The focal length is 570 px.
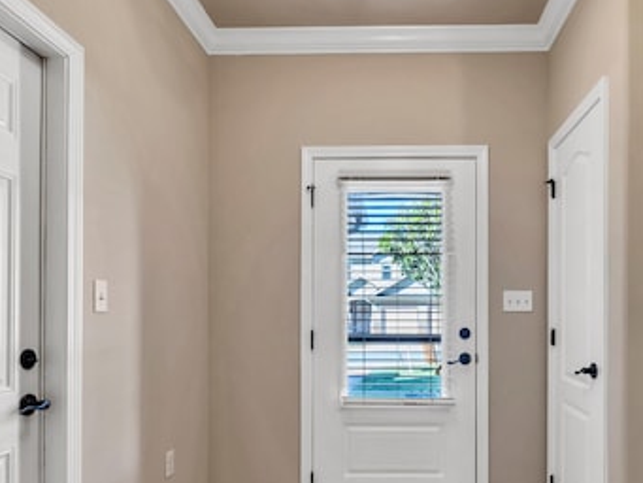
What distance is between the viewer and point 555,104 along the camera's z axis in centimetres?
290

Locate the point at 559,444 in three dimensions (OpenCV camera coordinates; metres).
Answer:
(1.21, 1.03, 2.64)

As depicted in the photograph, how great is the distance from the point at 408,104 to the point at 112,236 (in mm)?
1681

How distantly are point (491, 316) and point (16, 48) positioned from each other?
7.41 ft

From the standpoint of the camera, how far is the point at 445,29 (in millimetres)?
3088

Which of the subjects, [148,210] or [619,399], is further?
[148,210]

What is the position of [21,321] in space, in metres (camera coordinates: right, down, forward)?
(-0.90, 0.26, 1.90)

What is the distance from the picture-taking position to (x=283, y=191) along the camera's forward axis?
3.22 metres

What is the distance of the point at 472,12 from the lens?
116 inches

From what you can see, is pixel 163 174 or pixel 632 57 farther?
pixel 163 174

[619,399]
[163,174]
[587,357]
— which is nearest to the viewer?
[619,399]

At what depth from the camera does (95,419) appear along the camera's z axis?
2.09 m

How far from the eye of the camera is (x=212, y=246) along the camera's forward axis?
3.25m

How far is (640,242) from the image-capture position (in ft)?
6.21

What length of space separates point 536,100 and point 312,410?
207cm

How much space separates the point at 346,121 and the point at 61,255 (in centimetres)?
172

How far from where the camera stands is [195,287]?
3046mm

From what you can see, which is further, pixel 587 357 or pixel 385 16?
pixel 385 16

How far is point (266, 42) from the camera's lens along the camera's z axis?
3302 mm

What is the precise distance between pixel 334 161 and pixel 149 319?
4.22ft

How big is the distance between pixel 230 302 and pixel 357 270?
711 mm

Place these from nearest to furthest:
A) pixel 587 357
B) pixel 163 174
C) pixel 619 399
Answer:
pixel 619 399
pixel 587 357
pixel 163 174

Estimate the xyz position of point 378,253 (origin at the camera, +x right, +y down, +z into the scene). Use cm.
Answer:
(32, 7, 306)
